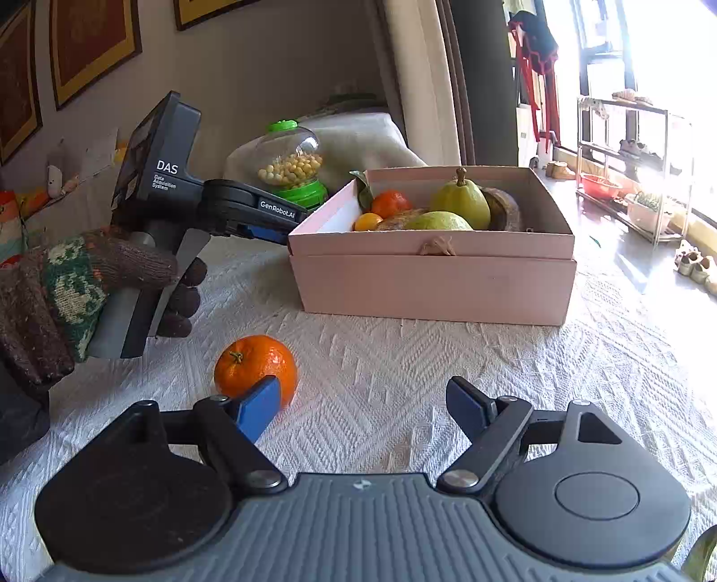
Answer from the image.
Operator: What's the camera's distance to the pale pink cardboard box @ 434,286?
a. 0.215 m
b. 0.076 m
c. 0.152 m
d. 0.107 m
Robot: a. 0.215 m
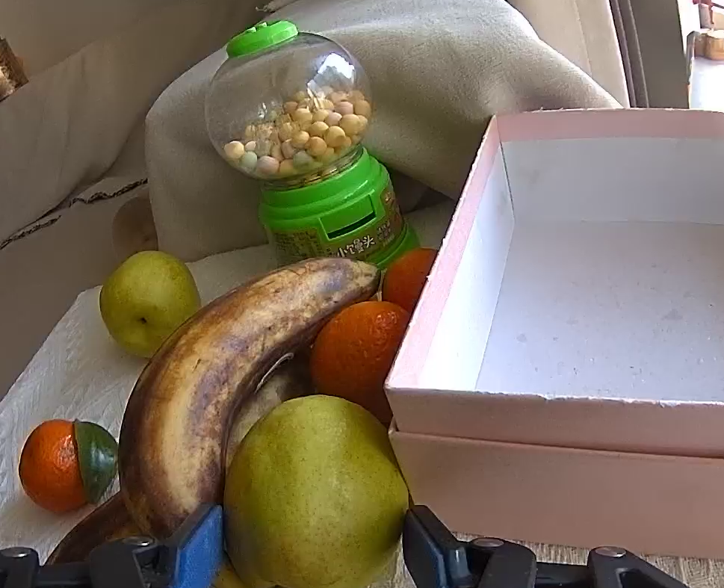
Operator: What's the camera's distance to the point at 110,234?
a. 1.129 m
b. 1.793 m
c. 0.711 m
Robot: c. 0.711 m
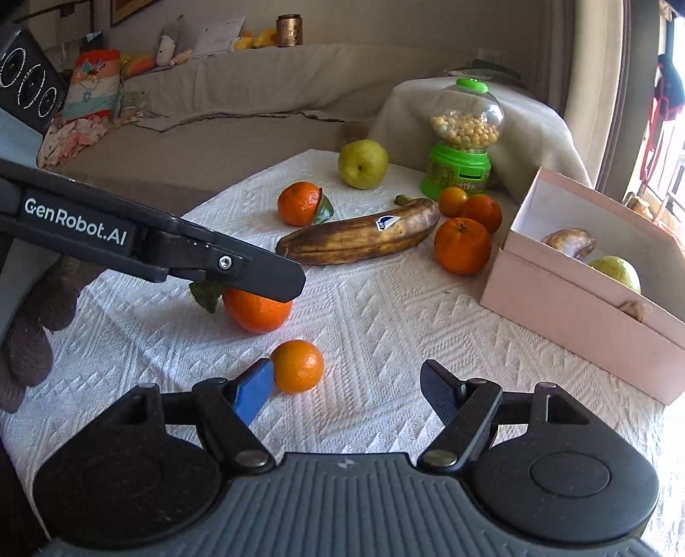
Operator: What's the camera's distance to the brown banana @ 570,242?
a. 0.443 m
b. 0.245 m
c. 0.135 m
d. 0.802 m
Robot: b. 0.245 m
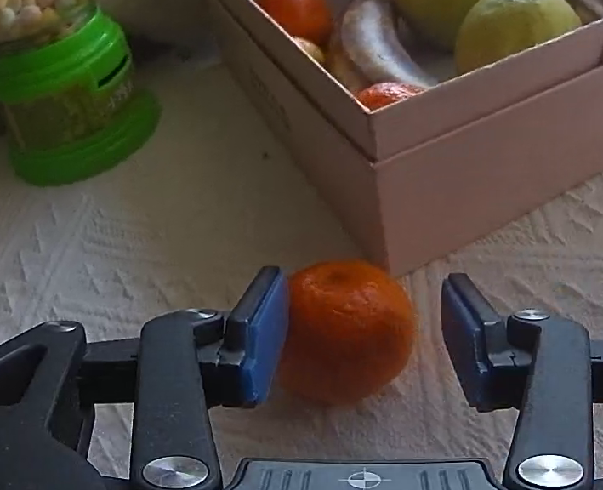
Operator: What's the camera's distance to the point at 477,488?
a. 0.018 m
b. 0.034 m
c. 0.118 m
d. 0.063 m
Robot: d. 0.063 m
